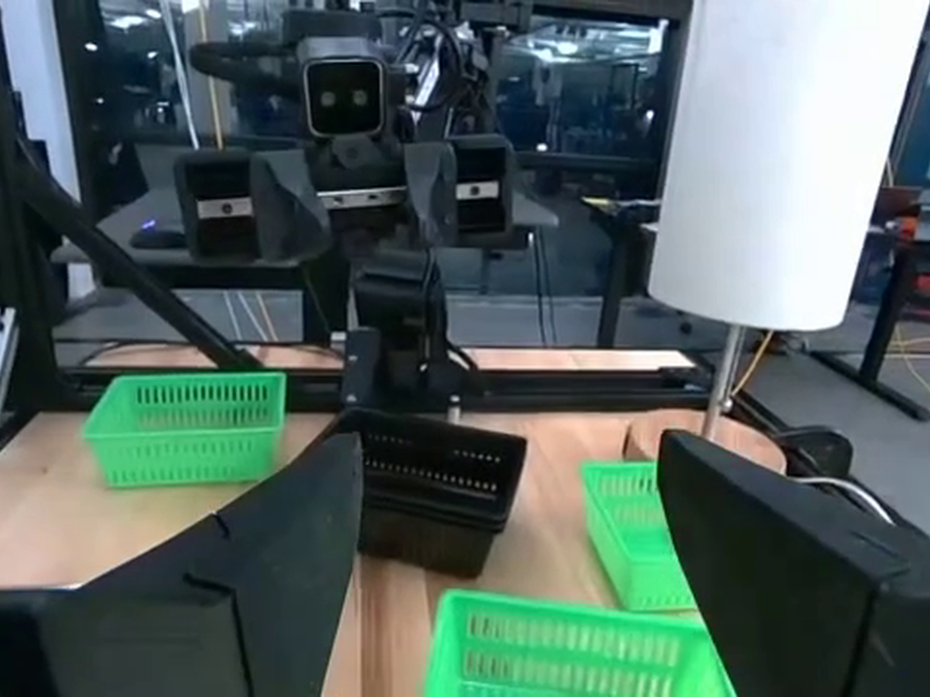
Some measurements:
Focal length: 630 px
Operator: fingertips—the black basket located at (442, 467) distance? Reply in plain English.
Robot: The gap is 41.4 cm.
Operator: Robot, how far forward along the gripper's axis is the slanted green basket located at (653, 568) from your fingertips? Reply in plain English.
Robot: It's 23.1 cm.
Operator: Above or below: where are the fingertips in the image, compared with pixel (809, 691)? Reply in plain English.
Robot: The fingertips appear above pixel (809, 691) in the image.
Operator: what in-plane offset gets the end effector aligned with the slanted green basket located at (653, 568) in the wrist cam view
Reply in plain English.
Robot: Move 11.2 cm right and 21.7 cm down.
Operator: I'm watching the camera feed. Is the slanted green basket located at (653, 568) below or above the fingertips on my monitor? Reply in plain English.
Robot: In the image, the slanted green basket located at (653, 568) is below the fingertips.
